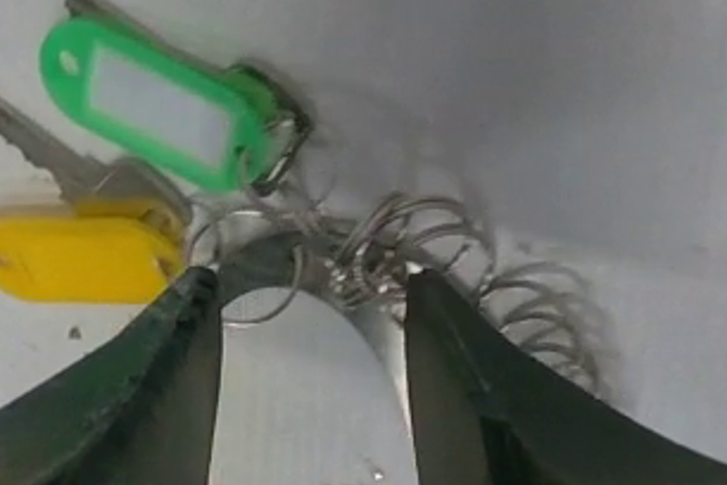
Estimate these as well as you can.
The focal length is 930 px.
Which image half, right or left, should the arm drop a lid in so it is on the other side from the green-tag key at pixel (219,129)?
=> right
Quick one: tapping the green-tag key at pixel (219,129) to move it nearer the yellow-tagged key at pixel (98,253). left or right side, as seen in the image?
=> right
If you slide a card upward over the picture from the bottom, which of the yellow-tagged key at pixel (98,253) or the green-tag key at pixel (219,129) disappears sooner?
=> the yellow-tagged key
